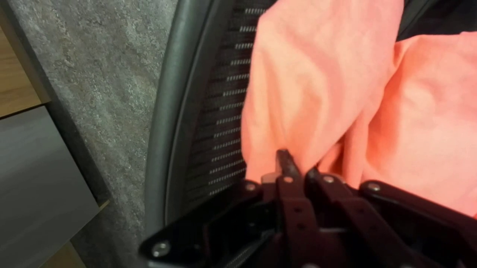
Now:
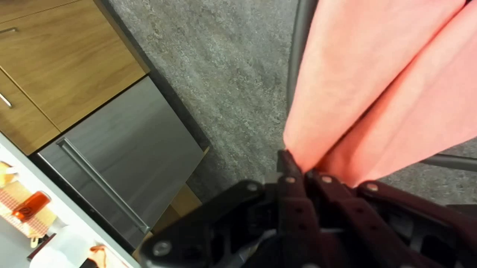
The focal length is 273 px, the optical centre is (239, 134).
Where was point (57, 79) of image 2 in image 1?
out of view
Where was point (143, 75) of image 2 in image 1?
[37, 103]
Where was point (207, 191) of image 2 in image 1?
[97, 256]
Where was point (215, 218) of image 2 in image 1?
on the gripper
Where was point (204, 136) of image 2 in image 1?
[104, 187]
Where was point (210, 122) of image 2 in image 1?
[115, 171]
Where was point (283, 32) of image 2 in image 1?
hidden
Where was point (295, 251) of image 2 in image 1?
on the gripper
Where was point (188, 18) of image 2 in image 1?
[108, 52]
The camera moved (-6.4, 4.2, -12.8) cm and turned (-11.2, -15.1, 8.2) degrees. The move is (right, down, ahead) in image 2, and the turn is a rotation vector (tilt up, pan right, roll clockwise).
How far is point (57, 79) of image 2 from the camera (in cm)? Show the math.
In image 1: out of view, so can't triangulate
Depth ≈ 122.8 cm
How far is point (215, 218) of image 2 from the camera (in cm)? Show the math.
In image 1: it moves with the camera, so can't triangulate
Depth ≈ 9.9 cm
